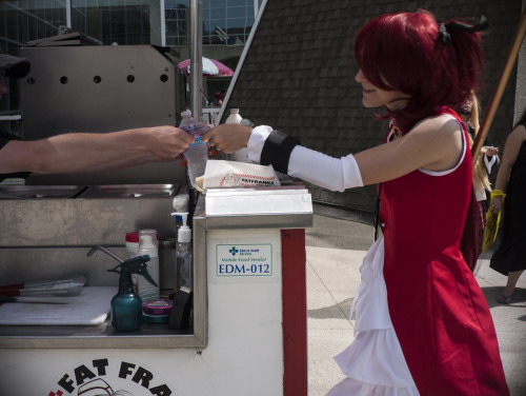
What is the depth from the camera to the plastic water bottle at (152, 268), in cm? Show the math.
Edge pixels: (148, 229), (148, 300)
Actual size across the line of sight ≈ 24.3 cm
Apparent size = 300 − 229 = 71 px
Focal length ≈ 650 px
Distance = focal length × actual size / apparent size = 650 × 24.3 / 71 = 222.5 cm
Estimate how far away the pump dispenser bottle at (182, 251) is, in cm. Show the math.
Edge pixels: (181, 212), (184, 287)
Actual size across the line of sight ≈ 24.8 cm
Apparent size = √((184 − 181)² + (287 − 212)²) = 75 px
Distance = focal length × actual size / apparent size = 650 × 24.8 / 75 = 214.9 cm
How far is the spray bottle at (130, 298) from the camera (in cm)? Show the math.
Edge pixels: (132, 257), (136, 331)
Actual size across the line of sight ≈ 22.7 cm
Apparent size = √((136 − 132)² + (331 − 257)²) = 74 px
Distance = focal length × actual size / apparent size = 650 × 22.7 / 74 = 199.4 cm
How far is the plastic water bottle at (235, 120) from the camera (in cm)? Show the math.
Edge pixels: (237, 108), (236, 160)
Actual size across the line of sight ≈ 22.2 cm
Apparent size = √((237 − 236)² + (160 − 108)²) = 52 px
Distance = focal length × actual size / apparent size = 650 × 22.2 / 52 = 277.5 cm
